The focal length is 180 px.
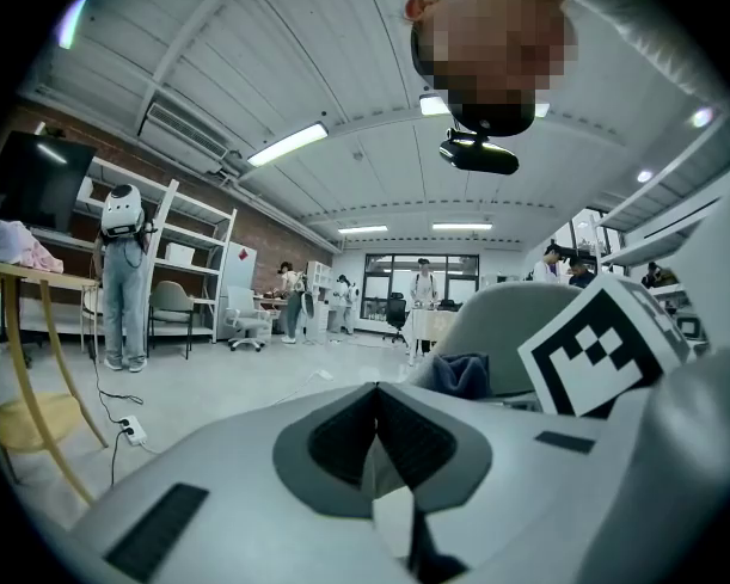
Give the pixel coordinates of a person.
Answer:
(123, 280)

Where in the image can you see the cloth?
[461,374]

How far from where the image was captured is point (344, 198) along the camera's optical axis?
11.855ft

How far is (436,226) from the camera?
11.742 ft

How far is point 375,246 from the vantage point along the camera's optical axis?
5674mm

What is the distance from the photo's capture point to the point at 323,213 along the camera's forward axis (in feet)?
14.112

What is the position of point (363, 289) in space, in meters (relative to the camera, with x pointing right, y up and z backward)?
(-0.040, 0.077, -5.783)

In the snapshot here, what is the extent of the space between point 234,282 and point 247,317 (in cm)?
60.3

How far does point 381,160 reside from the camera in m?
2.420

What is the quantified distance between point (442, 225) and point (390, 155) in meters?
1.851

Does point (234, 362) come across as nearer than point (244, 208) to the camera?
Yes

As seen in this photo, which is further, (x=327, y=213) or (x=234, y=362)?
(x=327, y=213)

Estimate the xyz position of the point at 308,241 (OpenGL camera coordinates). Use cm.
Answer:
(-168.8, 150.4, -519.7)

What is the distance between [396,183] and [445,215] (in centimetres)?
156.5

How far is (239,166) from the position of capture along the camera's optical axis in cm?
245.4

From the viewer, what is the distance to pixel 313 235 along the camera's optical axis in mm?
4822

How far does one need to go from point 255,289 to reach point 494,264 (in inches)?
241.87

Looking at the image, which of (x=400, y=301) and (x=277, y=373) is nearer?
(x=277, y=373)

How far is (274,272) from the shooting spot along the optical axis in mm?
4132
